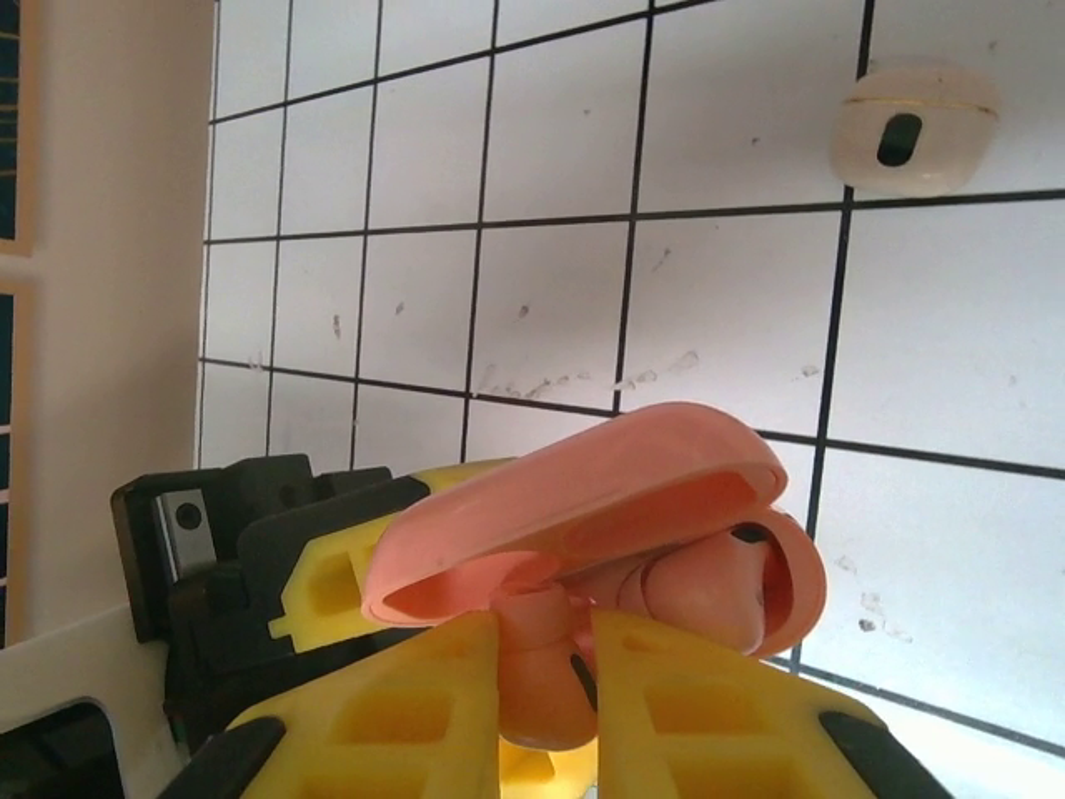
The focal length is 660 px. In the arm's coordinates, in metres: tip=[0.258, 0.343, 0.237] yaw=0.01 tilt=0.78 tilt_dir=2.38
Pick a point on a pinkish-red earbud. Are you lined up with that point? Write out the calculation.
Pinkish-red earbud: at (536, 663)
Where the gripper would land if it went straight down: (546, 649)
Error right in the picture ≈ 0.003 m
Error up in the picture ≈ 0.000 m
Picture right, in the arm's axes = (cos(yaw), sin(yaw)) = (cos(0.01), sin(0.01)) = (1.000, 0.010)
Picture up, in the arm's axes = (-sin(yaw), cos(yaw)) = (-0.010, 1.000)
Move = error right * picture right + error up * picture up = 0.003 * (1.000, 0.010) + 0.000 * (-0.010, 1.000) = (0.003, 0.000) m
Goal = tip + move = (0.258, 0.343) + (0.003, 0.000) = (0.261, 0.343) m
Distance to move = sqrt(0.003^2 + 0.000^2) = 0.003 m
Lined up (within 0.02 m)? 0.003 < 0.02, so yes
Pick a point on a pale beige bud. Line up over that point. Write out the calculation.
Pale beige bud: at (912, 130)
Where the gripper would land if it went straight down: (546, 649)
Error right in the picture ≈ 0.031 m
Error up in the picture ≈ 0.140 m
Picture right, in the arm's axes = (cos(yaw), sin(yaw)) = (cos(0.01), sin(0.01)) = (1.000, 0.010)
Picture up, in the arm's axes = (-sin(yaw), cos(yaw)) = (-0.010, 1.000)
Move = error right * picture right + error up * picture up = 0.031 * (1.000, 0.010) + 0.140 * (-0.010, 1.000) = (0.030, 0.140) m
Goal = tip + move = (0.258, 0.343) + (0.030, 0.140) = (0.288, 0.483) m
Distance to move = sqrt(0.030^2 + 0.140^2) = 0.143 m
Lined up already (within 0.02 m)? 0.143 >= 0.02, so no
